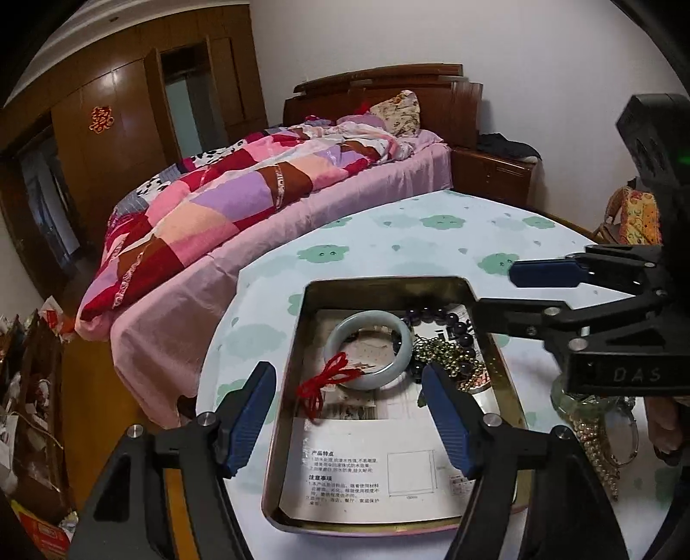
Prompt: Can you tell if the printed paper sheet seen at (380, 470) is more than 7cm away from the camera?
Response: Yes

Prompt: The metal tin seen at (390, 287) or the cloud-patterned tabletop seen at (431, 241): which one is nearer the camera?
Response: The metal tin

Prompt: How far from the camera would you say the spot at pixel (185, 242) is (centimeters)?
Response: 64.9cm

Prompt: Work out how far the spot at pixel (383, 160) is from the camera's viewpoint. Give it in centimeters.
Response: 117.0cm

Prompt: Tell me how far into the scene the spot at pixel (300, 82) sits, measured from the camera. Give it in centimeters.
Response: 213.6cm

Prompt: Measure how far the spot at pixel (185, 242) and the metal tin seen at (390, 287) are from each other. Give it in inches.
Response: 26.3in

